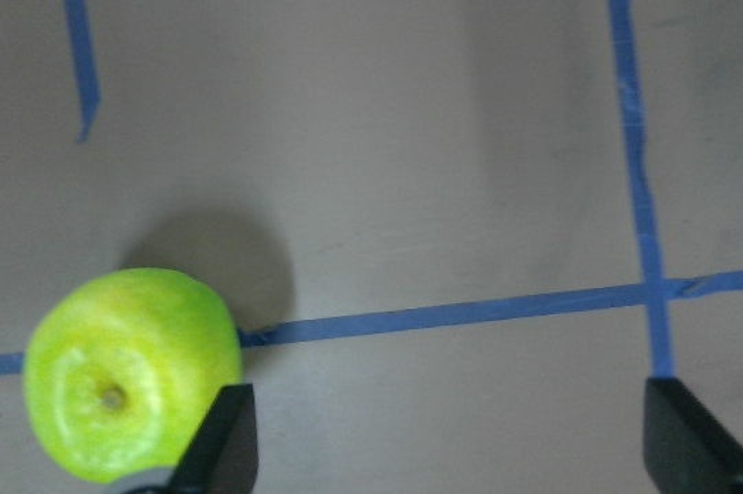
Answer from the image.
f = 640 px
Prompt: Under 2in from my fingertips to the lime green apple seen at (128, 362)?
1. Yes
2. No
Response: 2

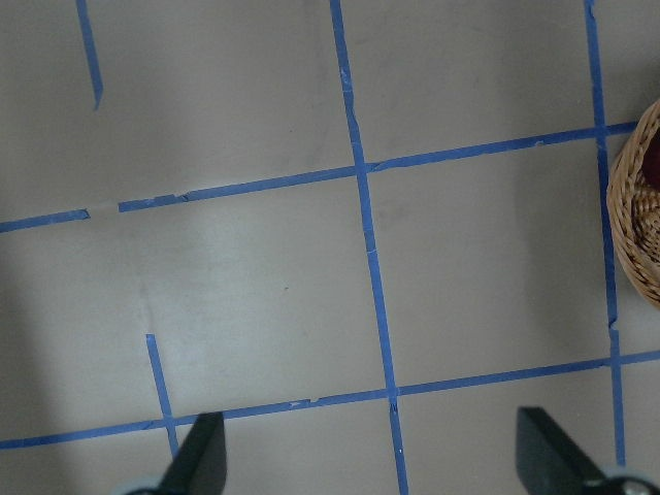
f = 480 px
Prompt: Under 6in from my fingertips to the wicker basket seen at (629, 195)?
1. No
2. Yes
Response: 1

